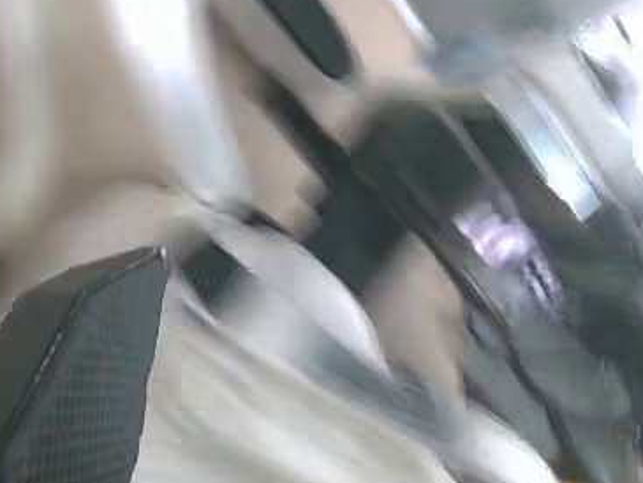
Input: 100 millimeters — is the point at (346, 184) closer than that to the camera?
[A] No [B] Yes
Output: [A]
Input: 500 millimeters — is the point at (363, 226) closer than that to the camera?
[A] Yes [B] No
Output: [A]
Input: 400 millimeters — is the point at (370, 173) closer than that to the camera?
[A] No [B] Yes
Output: [B]
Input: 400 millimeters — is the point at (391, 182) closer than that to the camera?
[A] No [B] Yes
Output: [B]
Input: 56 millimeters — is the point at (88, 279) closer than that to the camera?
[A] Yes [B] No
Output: [B]
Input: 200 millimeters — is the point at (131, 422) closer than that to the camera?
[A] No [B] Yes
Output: [B]
